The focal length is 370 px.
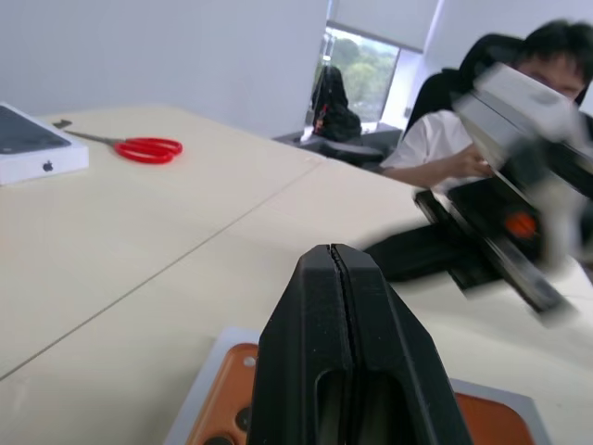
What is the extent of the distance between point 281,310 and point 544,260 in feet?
0.546

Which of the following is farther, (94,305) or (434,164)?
(434,164)

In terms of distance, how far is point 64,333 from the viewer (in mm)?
221

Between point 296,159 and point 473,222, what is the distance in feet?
1.540

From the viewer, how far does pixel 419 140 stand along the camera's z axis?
38.59 inches

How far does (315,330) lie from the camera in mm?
60

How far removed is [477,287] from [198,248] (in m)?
0.232

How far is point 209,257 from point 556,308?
25.1cm

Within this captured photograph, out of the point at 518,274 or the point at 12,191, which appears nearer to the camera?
the point at 518,274

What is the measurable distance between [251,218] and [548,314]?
29.1 centimetres

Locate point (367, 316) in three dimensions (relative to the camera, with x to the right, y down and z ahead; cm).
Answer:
(1.2, 1.7, 6.4)

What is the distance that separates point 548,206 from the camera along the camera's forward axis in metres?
0.159

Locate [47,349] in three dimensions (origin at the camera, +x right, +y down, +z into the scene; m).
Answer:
(-0.146, 0.075, 0.208)

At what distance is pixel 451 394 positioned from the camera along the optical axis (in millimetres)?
57

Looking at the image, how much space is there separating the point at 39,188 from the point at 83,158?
2.79 inches

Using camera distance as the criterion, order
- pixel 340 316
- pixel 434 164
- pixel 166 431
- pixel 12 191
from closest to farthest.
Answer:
pixel 340 316, pixel 166 431, pixel 12 191, pixel 434 164

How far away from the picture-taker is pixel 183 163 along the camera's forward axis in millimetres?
500

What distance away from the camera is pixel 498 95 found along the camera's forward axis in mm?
157

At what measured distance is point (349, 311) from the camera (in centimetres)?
6.5

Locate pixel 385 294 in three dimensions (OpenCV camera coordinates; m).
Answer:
(0.017, 0.014, 0.069)

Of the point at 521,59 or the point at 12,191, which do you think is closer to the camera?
the point at 12,191

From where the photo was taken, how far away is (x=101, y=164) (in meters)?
0.443

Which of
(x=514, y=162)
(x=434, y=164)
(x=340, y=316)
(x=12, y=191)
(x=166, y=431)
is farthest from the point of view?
(x=434, y=164)
